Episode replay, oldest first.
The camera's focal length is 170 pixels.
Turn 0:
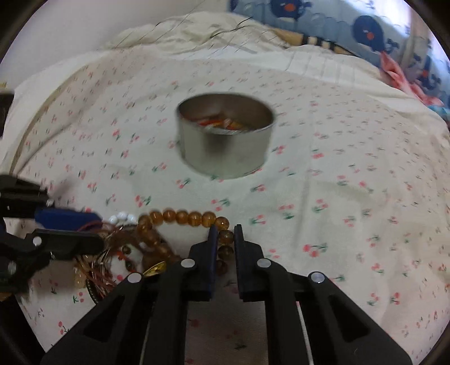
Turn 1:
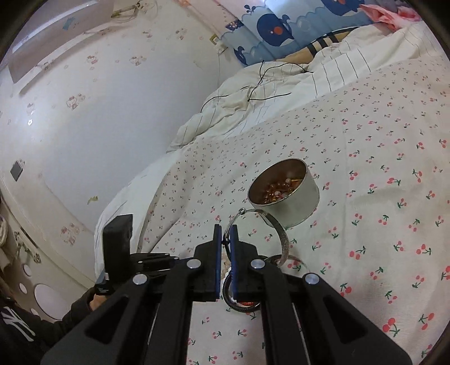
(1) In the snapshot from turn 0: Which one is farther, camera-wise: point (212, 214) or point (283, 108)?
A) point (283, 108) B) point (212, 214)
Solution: A
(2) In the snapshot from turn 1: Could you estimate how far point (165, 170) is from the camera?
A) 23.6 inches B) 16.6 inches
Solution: A
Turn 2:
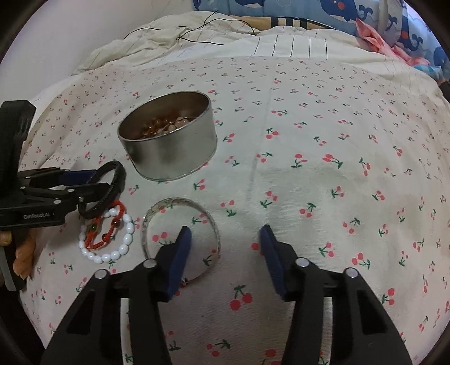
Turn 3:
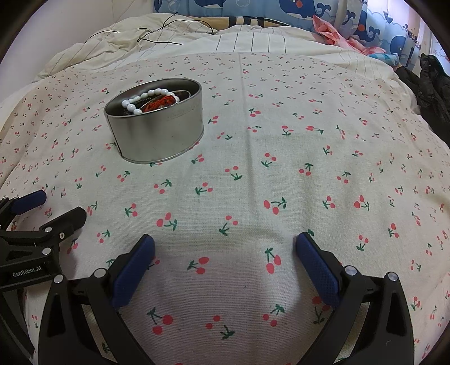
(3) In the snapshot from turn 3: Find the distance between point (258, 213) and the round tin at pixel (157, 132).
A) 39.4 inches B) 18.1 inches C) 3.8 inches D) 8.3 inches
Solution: C
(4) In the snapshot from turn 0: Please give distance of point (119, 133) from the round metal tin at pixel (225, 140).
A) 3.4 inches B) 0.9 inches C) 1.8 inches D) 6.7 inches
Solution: D
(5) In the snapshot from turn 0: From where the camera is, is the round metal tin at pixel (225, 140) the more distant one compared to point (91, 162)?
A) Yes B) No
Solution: B
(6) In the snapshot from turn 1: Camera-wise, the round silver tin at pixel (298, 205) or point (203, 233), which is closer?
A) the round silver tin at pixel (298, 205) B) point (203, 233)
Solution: A
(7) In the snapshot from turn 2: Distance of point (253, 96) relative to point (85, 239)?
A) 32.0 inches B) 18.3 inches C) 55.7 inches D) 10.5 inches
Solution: D
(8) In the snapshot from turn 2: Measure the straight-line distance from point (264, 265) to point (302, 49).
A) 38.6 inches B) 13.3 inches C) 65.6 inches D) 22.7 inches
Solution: D
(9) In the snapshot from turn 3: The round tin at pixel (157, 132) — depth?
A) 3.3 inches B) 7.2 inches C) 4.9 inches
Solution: C
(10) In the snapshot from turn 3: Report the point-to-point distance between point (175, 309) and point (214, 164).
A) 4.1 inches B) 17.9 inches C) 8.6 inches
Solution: A
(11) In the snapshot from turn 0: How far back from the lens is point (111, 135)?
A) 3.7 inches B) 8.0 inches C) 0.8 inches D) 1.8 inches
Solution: B
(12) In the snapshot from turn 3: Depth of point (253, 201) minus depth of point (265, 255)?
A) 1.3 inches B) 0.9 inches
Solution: B
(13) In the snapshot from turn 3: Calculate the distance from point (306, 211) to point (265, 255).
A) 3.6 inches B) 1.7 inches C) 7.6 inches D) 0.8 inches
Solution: B
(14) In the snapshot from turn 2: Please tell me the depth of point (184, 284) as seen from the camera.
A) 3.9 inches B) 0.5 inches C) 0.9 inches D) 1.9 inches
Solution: A
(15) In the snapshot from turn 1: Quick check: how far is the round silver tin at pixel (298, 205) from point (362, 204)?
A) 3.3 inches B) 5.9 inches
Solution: A
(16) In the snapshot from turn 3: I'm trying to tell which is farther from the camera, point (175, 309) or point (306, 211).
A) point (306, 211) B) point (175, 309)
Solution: A
